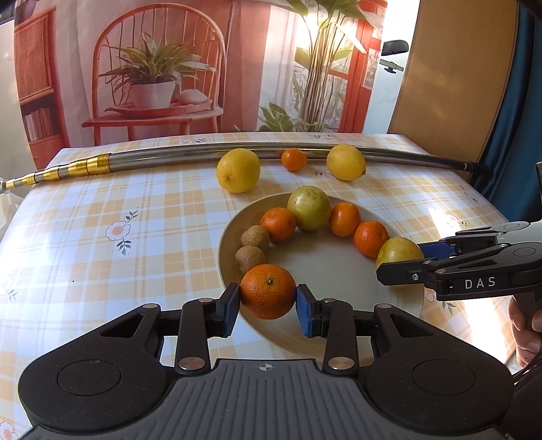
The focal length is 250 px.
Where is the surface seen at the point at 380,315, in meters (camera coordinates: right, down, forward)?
(0.044, 0.033, 0.086)

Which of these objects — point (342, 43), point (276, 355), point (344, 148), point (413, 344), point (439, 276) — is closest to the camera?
point (413, 344)

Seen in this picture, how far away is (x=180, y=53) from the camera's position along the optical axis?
556 millimetres

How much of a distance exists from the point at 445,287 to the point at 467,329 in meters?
0.150

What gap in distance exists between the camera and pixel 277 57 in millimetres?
625

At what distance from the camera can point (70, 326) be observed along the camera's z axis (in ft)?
0.525

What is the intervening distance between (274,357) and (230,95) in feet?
2.394

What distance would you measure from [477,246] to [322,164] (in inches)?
11.35

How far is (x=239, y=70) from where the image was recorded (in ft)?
2.093

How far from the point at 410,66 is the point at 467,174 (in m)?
0.361

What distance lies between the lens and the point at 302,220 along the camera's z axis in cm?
25.5

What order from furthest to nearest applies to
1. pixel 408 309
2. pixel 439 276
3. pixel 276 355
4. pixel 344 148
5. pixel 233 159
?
1. pixel 344 148
2. pixel 233 159
3. pixel 408 309
4. pixel 276 355
5. pixel 439 276

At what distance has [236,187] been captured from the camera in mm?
302

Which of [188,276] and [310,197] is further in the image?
[310,197]

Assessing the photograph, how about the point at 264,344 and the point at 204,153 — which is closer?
the point at 264,344

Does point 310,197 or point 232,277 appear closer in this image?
point 232,277

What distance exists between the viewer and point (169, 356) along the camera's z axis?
0.164m

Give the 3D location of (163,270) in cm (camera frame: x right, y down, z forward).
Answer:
(-9.6, 3.9, 22.3)

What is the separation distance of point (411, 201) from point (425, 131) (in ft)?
1.415

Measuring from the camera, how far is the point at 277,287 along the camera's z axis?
0.477ft

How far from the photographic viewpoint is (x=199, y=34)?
0.528 meters

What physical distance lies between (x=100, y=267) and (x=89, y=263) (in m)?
0.016

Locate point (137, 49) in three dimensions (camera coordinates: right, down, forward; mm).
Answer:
(-360, -505, 510)
